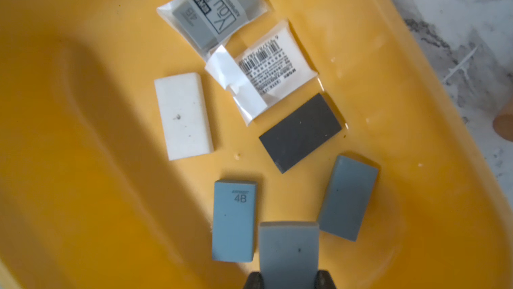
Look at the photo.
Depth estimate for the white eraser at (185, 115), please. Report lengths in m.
0.132 m
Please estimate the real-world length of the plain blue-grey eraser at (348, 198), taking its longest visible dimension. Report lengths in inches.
1.8 in
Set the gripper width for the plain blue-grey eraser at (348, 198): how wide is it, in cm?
2.7 cm
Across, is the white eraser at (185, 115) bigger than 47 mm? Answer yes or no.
No
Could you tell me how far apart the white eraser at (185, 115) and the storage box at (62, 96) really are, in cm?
6.5 cm
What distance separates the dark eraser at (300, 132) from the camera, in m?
0.137 m
